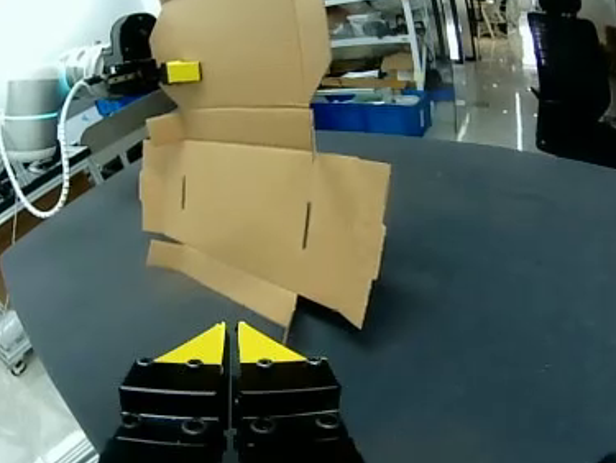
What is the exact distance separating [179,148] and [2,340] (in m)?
1.510

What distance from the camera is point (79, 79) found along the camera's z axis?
401 mm

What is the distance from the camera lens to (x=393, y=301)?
34.5 centimetres

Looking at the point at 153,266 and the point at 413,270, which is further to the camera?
the point at 153,266

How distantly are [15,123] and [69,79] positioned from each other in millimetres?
117

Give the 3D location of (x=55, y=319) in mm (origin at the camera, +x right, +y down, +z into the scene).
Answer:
(-351, 136, 386)

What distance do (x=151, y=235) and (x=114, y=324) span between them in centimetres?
19.7

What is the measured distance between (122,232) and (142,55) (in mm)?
331

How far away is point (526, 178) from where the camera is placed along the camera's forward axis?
0.468 m

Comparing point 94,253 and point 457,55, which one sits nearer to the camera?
point 94,253

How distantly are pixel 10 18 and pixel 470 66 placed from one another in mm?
5341

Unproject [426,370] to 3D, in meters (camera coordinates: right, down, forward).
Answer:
(0.108, 0.120, 0.275)

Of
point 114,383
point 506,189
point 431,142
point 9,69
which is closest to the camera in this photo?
point 114,383

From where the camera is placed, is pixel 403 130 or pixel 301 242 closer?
pixel 301 242

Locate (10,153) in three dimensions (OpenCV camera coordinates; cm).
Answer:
(-47.5, -12.2, 39.6)

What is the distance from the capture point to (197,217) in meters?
0.413

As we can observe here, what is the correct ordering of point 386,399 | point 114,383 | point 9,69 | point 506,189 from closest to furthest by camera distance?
1. point 386,399
2. point 114,383
3. point 506,189
4. point 9,69

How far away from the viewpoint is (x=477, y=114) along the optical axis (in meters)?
2.594

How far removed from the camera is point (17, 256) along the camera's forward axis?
555mm

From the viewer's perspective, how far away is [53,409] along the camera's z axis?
997 mm

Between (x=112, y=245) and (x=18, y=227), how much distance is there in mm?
1129

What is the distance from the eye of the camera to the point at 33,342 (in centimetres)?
34.9

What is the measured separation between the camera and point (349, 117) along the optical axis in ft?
8.303
